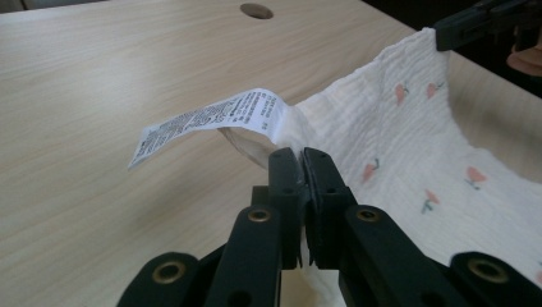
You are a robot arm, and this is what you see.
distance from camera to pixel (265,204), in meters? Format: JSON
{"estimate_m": 0.084}
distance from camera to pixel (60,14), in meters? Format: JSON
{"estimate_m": 0.292}
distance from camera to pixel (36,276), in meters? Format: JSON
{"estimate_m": 0.144}
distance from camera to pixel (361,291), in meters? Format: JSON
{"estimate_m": 0.067}
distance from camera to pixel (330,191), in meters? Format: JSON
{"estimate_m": 0.081}
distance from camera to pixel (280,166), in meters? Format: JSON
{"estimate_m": 0.093}
